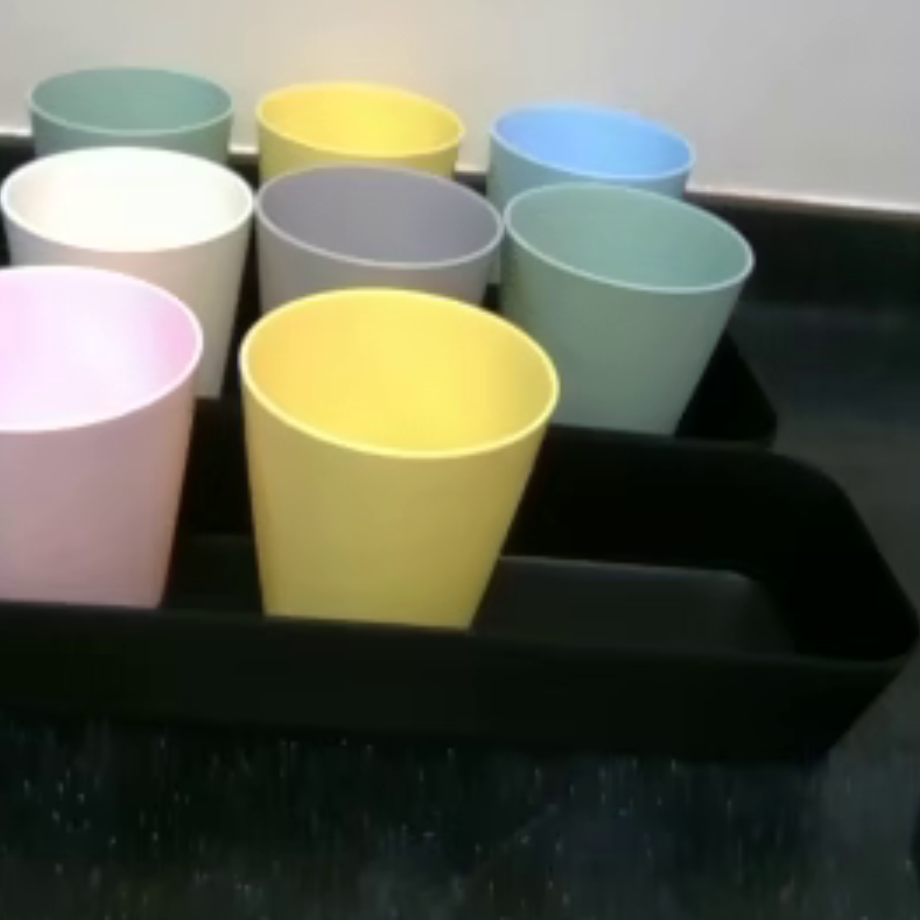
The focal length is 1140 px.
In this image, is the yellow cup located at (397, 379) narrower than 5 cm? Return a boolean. False
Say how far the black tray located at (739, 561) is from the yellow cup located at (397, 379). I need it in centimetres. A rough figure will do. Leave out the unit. 12
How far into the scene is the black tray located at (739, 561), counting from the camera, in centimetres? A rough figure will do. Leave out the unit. 34
